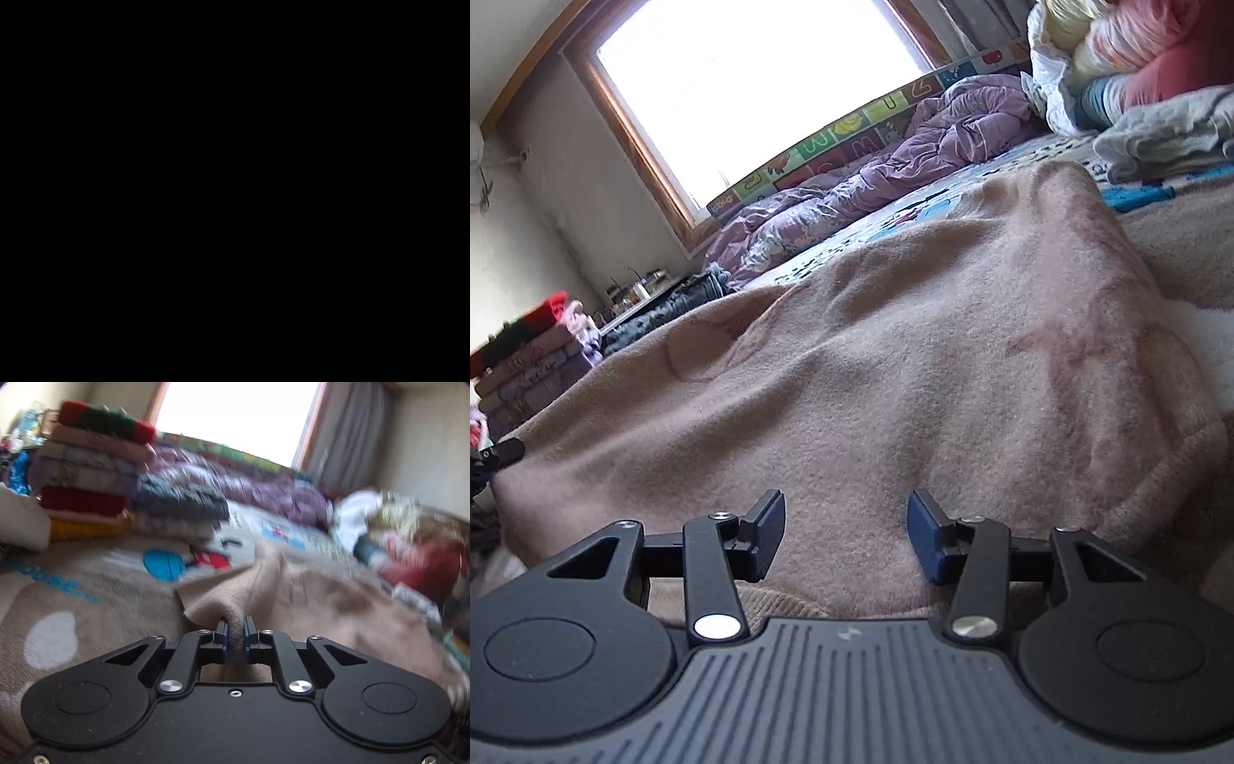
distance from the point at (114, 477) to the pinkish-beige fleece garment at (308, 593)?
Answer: 42.6 cm
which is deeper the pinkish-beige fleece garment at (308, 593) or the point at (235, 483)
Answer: the point at (235, 483)
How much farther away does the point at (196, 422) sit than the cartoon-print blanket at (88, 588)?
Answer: 135.1 cm
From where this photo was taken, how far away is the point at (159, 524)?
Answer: 47.0 cm
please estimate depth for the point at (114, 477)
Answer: 32.8 cm
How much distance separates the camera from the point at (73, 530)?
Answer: 33.5 cm
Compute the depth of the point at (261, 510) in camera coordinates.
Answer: 153.2 cm
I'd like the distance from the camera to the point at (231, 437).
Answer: 169.6 cm
